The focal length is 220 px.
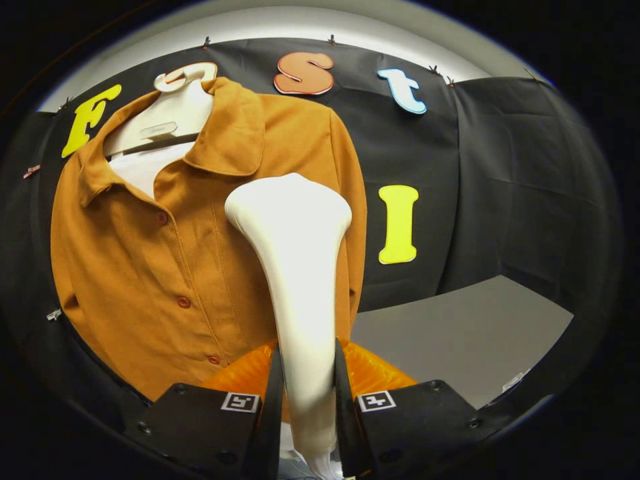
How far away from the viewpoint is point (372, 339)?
31.2cm

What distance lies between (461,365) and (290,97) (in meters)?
0.473

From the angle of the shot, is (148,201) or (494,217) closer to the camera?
(148,201)

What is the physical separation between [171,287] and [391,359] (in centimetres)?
30.7

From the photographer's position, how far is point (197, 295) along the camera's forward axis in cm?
18.9

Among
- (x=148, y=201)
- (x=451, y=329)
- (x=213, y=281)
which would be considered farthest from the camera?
(x=451, y=329)

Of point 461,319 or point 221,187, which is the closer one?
point 221,187

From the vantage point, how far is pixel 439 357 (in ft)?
0.818

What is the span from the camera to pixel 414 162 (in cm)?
74.3

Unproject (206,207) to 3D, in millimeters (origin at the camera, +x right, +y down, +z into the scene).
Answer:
(-104, -36, 181)

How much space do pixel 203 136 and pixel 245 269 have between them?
0.148 m

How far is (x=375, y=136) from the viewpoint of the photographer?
26.41 inches

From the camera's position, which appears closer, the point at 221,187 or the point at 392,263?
the point at 221,187

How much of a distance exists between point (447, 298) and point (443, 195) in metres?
0.608

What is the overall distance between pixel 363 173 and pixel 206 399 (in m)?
0.745

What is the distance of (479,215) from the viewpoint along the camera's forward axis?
31.37 inches

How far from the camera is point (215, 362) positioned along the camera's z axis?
205 mm

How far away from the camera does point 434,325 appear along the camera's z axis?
32.8cm

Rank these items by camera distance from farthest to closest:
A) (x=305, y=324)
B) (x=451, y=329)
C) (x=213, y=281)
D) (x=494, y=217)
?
(x=494, y=217) > (x=451, y=329) > (x=213, y=281) > (x=305, y=324)

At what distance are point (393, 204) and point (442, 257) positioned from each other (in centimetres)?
42.0

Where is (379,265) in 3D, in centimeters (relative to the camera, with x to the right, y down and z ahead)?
(22.6, 10.7, 80.7)

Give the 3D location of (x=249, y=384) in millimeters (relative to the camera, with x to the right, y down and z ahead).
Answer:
(-31, 74, 73)

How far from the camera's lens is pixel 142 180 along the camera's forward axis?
0.152 m
